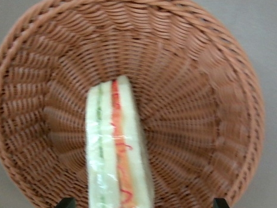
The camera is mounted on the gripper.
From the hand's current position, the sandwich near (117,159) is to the left.
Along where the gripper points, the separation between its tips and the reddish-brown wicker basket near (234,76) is 7.7 cm.
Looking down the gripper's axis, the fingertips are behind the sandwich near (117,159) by 4.9 cm.
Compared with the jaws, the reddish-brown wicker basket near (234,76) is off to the right.
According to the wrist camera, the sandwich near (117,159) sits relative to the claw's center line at 1.5 cm up.
